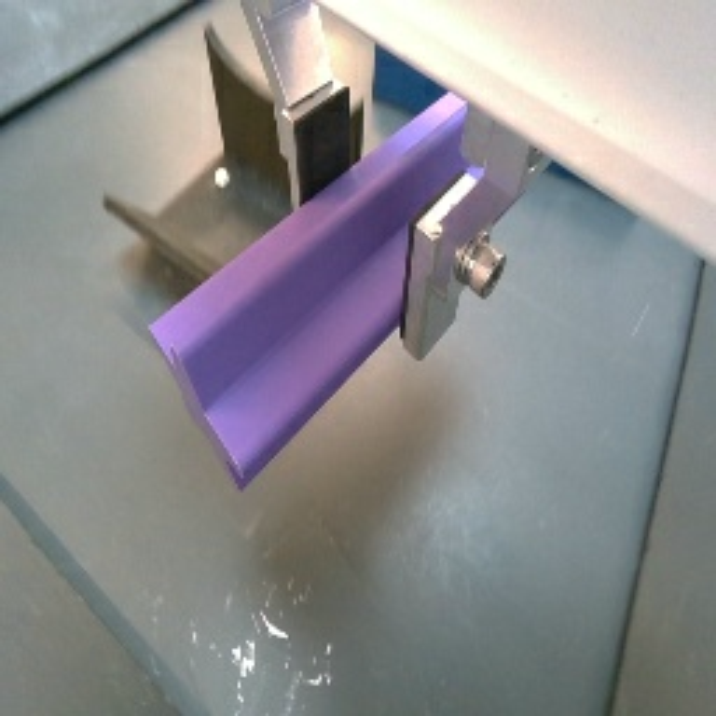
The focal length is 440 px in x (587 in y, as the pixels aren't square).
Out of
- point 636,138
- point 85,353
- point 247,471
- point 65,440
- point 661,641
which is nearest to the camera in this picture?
point 636,138

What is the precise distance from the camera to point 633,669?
179 millimetres

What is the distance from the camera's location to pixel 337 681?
0.184 meters

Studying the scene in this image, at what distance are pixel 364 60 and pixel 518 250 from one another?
0.714 feet

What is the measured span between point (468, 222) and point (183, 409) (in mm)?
184

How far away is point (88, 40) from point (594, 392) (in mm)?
458

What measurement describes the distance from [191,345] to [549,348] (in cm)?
22.5

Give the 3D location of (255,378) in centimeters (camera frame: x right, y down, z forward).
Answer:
(-2.6, 0.4, 12.2)

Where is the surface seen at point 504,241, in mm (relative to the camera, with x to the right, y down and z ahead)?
(109, -61, 307)

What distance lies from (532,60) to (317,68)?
0.264ft

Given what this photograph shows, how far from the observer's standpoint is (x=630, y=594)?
202 millimetres

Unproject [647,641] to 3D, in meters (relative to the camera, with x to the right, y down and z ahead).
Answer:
(0.125, 0.089, 0.181)

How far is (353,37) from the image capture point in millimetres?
433

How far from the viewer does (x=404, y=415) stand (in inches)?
9.54

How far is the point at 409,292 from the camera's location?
0.392 ft

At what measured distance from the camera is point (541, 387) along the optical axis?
253 mm

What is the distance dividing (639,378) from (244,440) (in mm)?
246

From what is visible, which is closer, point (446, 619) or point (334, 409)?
point (446, 619)

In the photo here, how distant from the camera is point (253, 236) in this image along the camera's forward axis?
0.958 feet

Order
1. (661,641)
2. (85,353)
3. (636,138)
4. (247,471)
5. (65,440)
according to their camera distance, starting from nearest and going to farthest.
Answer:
1. (636,138)
2. (247,471)
3. (661,641)
4. (65,440)
5. (85,353)

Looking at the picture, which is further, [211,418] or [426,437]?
[426,437]

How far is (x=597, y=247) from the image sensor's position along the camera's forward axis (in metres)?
0.307
